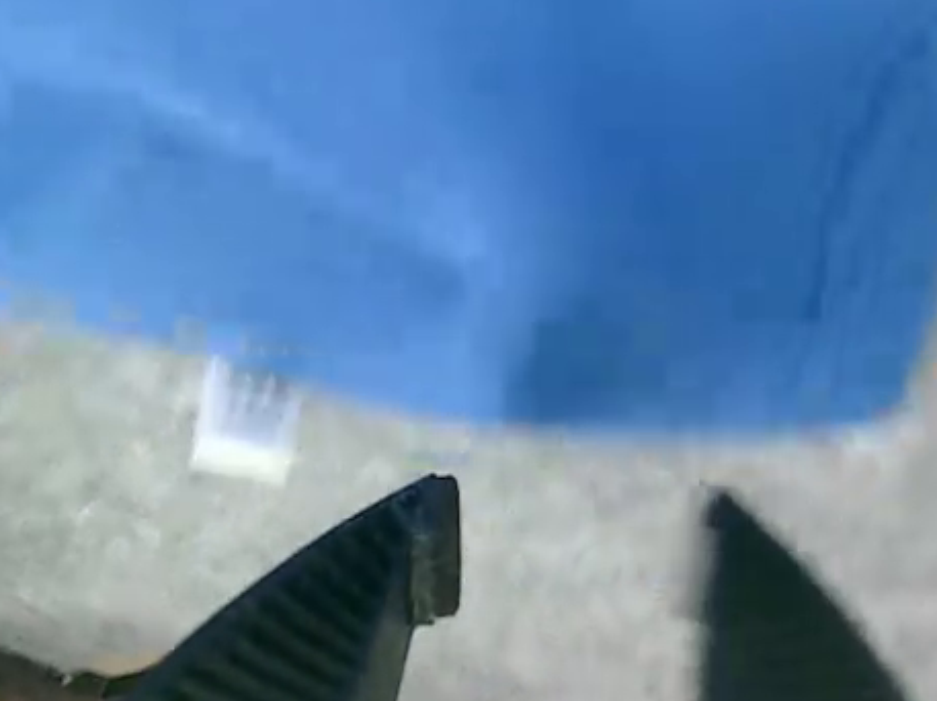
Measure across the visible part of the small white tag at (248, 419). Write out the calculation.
Actual span ≈ 1.8 cm
Edge pixels: (198, 410), (295, 428)
Span in the image = sqrt((295 - 198)^2 + (428 - 410)^2) = 99 px
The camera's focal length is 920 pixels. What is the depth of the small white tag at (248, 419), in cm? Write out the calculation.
Distance from the camera = focal length * actual span / span in the image = 920 * 1.8 / 99 = 16.7 cm
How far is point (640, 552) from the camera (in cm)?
17.6
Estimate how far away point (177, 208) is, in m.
0.134
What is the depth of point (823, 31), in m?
0.105
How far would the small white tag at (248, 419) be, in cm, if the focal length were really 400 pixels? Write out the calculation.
Distance from the camera = focal length * actual span / span in the image = 400 * 1.8 / 99 = 7.3 cm
